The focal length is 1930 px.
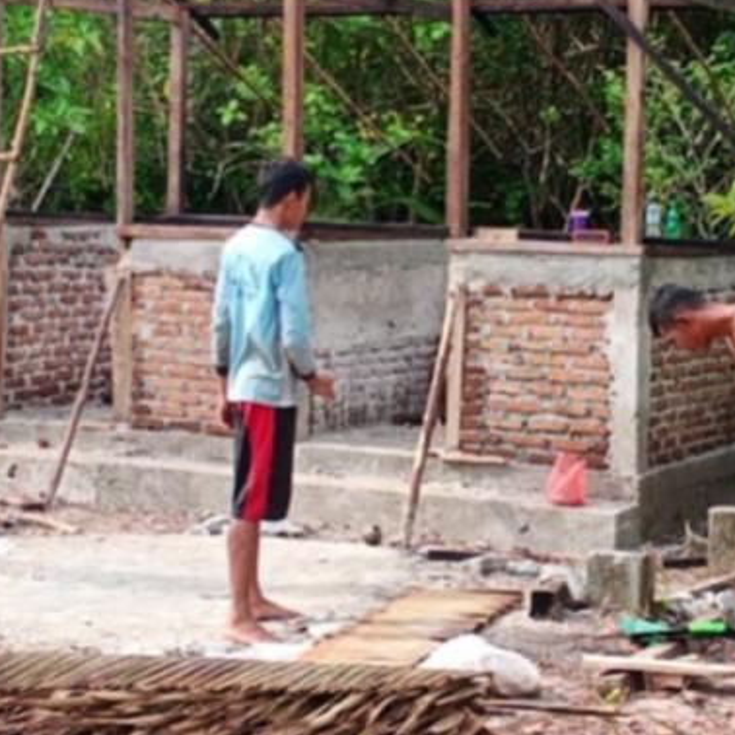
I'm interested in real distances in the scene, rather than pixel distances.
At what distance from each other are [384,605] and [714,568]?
1700mm

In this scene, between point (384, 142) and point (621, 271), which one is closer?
point (621, 271)

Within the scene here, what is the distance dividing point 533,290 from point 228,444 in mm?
1988

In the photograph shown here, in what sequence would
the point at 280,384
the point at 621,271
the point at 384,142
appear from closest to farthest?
1. the point at 280,384
2. the point at 621,271
3. the point at 384,142

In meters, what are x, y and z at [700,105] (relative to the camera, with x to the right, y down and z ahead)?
(1.73, -1.36, 10.02)

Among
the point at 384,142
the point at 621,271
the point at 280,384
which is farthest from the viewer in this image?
the point at 384,142

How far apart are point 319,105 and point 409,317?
2.82m

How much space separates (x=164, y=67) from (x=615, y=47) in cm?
358

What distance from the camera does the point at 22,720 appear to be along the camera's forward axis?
201 inches

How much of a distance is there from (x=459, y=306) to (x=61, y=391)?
3.15 metres

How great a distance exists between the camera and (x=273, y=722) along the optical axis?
197 inches

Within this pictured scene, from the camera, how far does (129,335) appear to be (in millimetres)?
10943

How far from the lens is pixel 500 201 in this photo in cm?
1516

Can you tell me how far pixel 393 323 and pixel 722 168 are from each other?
2861mm

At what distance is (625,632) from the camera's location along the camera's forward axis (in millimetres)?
7179

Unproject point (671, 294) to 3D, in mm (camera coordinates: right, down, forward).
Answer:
(1019, -245, 6492)

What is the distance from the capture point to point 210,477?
10.4 metres

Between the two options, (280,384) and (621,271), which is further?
(621,271)

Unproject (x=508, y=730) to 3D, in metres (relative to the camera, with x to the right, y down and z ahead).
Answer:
(0.43, 1.12, 6.05)

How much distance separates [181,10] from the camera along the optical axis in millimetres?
12092

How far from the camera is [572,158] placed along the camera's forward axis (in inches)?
569

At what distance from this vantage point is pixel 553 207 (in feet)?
48.2

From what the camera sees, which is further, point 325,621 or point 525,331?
point 525,331
